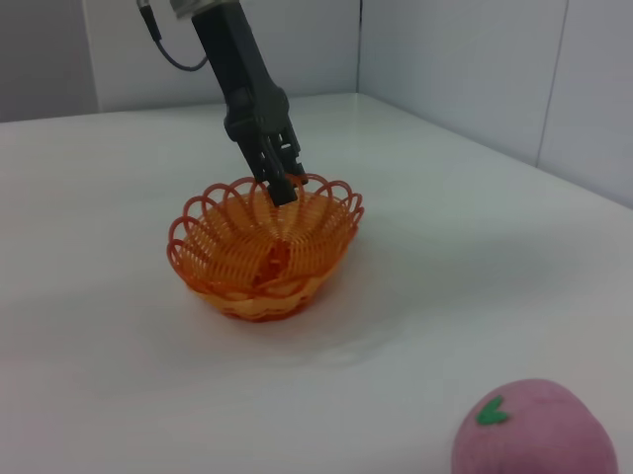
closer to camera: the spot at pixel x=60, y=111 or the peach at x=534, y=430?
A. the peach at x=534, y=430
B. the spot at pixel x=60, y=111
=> A
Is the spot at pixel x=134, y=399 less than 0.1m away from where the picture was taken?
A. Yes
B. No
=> B
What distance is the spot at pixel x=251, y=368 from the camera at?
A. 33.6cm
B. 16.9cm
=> A
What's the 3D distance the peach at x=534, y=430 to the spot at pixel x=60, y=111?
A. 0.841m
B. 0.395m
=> A
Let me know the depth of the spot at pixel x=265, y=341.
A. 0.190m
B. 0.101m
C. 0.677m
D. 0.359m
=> D
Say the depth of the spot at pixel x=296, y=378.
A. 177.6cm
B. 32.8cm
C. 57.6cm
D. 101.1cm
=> B
